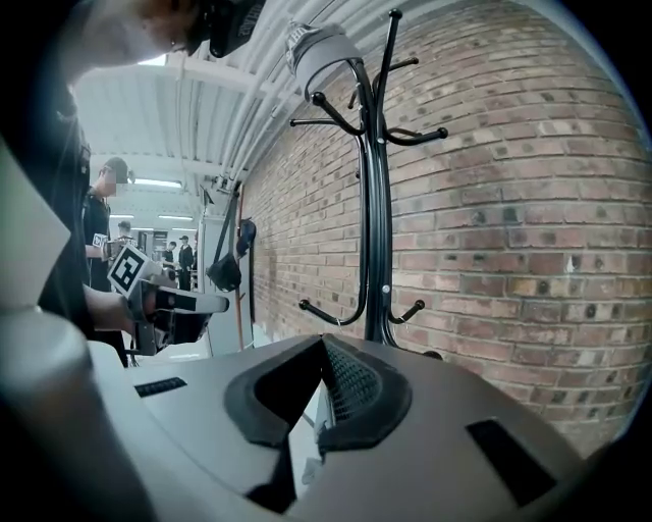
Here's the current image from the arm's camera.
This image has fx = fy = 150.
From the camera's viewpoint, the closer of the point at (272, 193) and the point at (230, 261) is the point at (230, 261).
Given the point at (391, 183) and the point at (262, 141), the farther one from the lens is the point at (262, 141).
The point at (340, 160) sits 68 centimetres from the camera.
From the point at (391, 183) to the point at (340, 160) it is 33 centimetres.
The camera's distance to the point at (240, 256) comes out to 104 centimetres.
